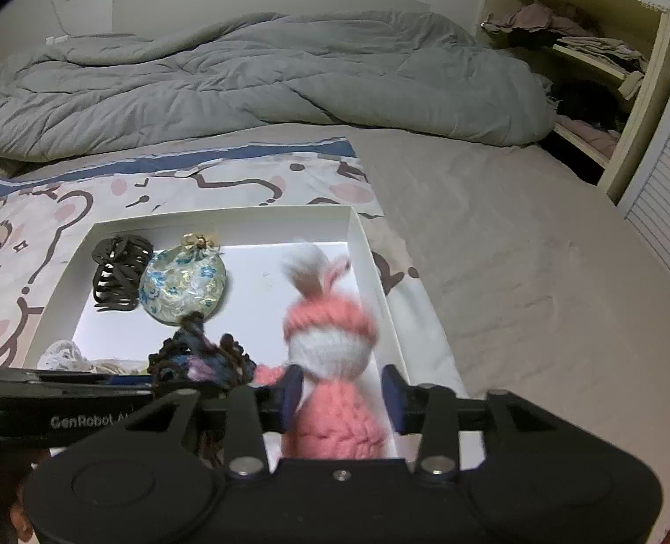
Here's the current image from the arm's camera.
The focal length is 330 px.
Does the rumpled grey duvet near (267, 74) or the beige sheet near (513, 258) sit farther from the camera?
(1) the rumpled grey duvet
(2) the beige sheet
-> (1) the rumpled grey duvet
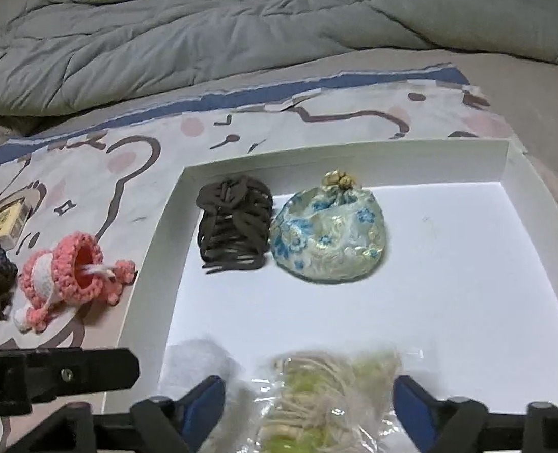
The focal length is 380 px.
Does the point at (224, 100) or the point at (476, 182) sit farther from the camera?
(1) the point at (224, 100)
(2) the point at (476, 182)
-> (1) the point at (224, 100)
